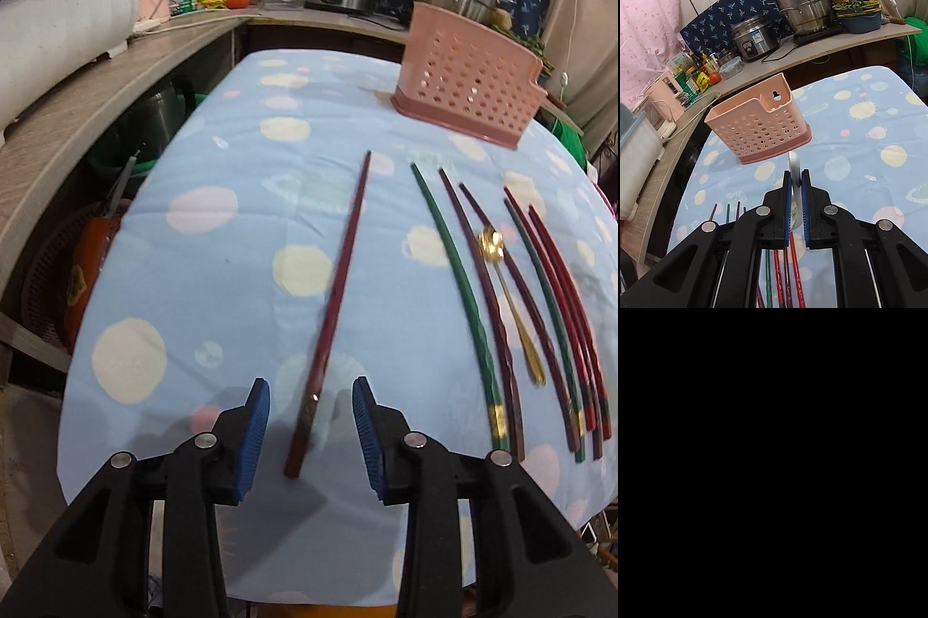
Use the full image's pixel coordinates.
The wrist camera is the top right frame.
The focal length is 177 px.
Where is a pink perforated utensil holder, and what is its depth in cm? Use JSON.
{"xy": [757, 130], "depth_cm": 34.8}
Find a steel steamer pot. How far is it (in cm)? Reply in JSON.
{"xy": [803, 9], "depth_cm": 72.5}
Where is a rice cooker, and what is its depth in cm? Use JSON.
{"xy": [753, 37], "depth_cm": 89.2}
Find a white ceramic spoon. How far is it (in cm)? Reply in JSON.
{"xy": [794, 169], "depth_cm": 10.7}
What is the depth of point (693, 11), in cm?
100.9
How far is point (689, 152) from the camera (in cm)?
71.0
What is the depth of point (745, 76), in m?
0.847
